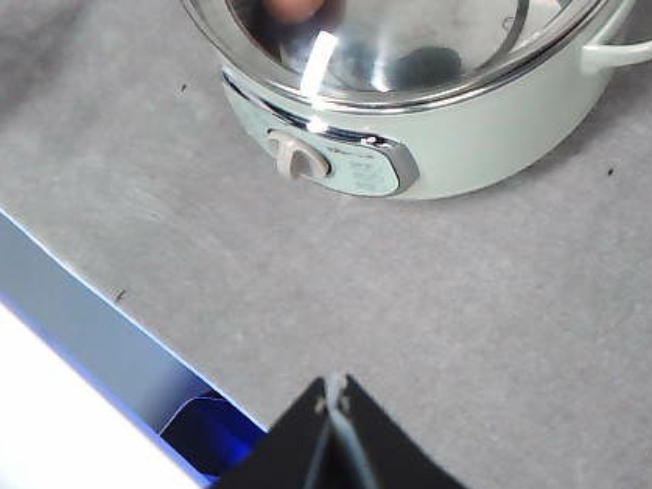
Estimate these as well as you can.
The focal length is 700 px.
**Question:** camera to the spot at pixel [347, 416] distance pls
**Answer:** 11.0 cm

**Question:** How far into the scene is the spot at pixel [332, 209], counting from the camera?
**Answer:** 46.9 cm

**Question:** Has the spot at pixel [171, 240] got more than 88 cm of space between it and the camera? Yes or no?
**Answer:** no

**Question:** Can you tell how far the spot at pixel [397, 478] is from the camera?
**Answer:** 9.0 cm

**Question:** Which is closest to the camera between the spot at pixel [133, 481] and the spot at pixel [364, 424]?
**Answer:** the spot at pixel [364, 424]

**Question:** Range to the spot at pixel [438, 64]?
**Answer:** 43.8 cm

